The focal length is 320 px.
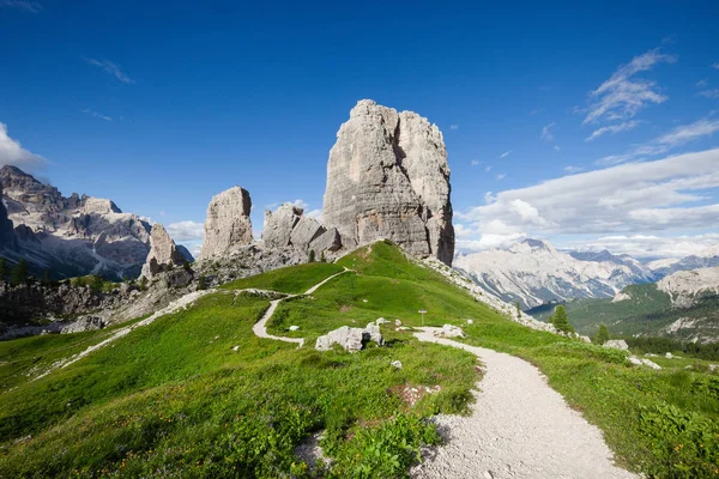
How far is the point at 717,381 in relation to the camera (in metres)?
13.4

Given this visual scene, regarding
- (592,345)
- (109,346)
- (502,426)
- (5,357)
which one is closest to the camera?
(502,426)

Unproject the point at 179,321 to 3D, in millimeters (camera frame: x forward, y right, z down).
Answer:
(44406, -25229, 11483)

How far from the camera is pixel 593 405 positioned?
48.3 feet

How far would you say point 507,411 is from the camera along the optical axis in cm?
1511

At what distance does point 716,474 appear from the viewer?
9.03 m

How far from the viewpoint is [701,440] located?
1038 centimetres

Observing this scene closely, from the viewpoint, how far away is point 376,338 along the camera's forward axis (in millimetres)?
27719

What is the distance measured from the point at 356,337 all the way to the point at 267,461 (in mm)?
16520

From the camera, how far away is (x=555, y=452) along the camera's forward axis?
462 inches

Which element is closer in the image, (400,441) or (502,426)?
(400,441)

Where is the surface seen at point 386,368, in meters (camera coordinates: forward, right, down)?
(19.70, 1.67, 8.00)

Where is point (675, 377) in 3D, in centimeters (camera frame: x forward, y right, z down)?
(1493, 1485, 651)

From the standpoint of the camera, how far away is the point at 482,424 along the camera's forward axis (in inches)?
538

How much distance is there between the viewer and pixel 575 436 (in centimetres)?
1271

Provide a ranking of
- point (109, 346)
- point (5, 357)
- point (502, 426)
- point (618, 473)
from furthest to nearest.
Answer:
point (5, 357) > point (109, 346) > point (502, 426) > point (618, 473)

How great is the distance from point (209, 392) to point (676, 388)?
71.3 ft

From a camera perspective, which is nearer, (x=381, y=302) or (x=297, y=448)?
(x=297, y=448)

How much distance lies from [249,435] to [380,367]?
994 cm

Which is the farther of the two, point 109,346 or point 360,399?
point 109,346

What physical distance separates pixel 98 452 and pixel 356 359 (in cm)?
1448

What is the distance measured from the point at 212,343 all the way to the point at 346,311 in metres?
22.9

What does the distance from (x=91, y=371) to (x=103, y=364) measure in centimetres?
251
